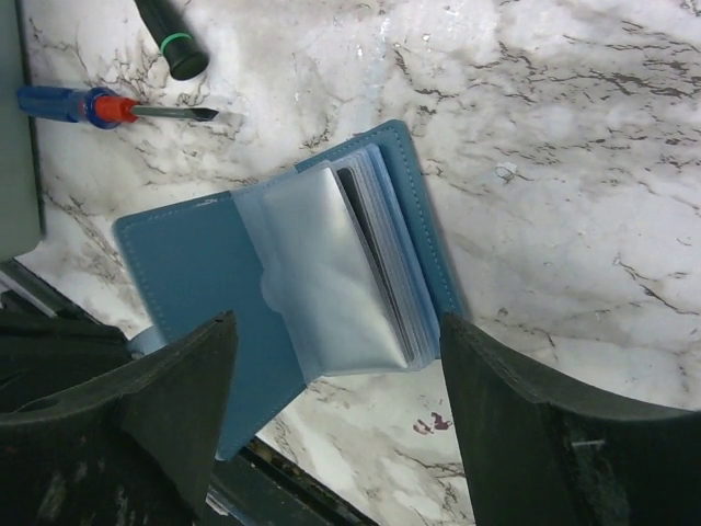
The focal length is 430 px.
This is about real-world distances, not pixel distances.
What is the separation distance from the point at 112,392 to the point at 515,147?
14.3cm

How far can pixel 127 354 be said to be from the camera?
194 mm

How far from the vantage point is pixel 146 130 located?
257 mm

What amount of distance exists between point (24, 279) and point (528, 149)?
0.479 metres

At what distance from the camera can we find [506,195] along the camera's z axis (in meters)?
0.160

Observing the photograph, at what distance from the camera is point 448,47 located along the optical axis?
0.155m

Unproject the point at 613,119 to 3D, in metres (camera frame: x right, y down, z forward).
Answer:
(0.083, -0.047, 0.136)

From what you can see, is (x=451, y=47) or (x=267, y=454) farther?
(x=267, y=454)

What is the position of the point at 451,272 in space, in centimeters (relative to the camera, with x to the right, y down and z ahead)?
(4.1, 0.3, 18.1)

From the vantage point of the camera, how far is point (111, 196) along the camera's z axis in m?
0.298

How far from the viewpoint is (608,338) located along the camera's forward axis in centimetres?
15.6

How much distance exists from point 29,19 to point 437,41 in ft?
0.960

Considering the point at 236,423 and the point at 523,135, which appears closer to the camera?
the point at 523,135

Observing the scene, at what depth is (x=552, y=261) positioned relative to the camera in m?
0.158

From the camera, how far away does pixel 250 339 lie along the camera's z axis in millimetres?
191

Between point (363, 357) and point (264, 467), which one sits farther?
point (264, 467)

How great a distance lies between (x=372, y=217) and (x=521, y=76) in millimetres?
73

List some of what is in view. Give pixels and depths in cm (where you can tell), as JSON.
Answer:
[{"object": "blue cover", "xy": [185, 274], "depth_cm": 17.6}, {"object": "green ring", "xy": [173, 37]}, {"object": "screwdriver", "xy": [99, 107], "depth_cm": 24.3}]
